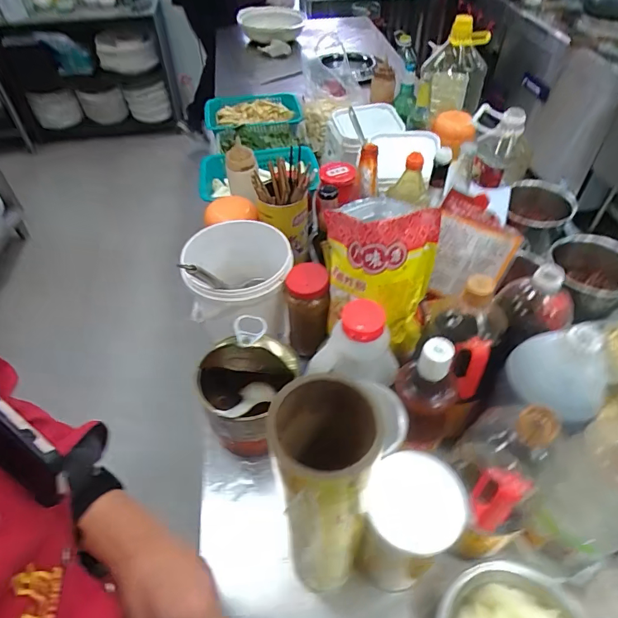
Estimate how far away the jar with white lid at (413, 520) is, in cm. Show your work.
Opposite edges: (403, 450), (403, 591)
Actual span ≈ 16.9 cm
Span in pixels = 591 - 450 = 141 px
Focal length ≈ 430 px
Distance = focal length · actual span / span in pixels = 430 · 16.9 / 141 = 51.5 cm
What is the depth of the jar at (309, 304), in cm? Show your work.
Opposite edges: (305, 262), (309, 359)
Actual span ≈ 16.8 cm
Span in pixels = √((309 - 305)² + (359 - 262)²) = 97 px
Distance = focal length · actual span / span in pixels = 430 · 16.8 / 97 = 74.5 cm
